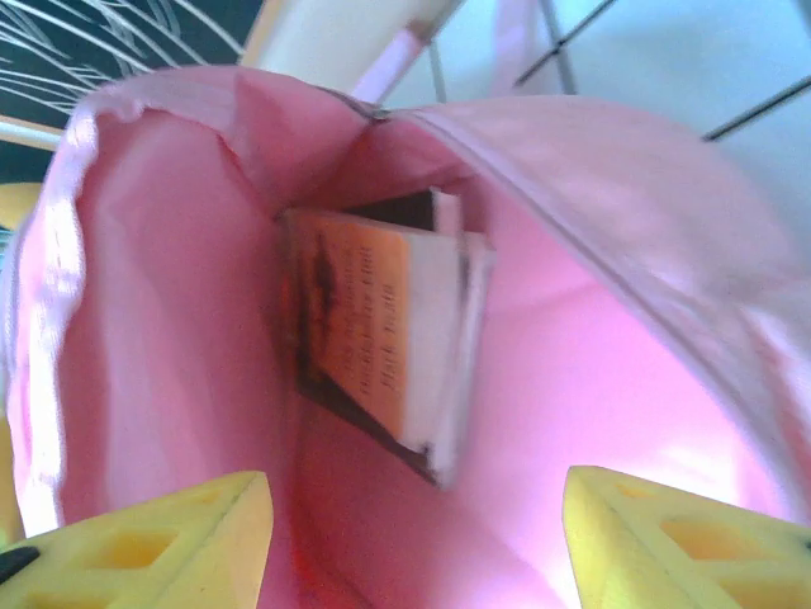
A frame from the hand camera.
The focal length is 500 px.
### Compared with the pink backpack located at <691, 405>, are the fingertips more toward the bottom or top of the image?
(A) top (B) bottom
(B) bottom

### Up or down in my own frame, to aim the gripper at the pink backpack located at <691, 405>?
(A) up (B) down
(B) down

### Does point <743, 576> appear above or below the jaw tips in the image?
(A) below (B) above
(A) below

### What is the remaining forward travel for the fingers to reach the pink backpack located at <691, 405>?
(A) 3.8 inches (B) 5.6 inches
(A) 3.8 inches

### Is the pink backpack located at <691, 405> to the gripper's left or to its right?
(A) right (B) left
(A) right

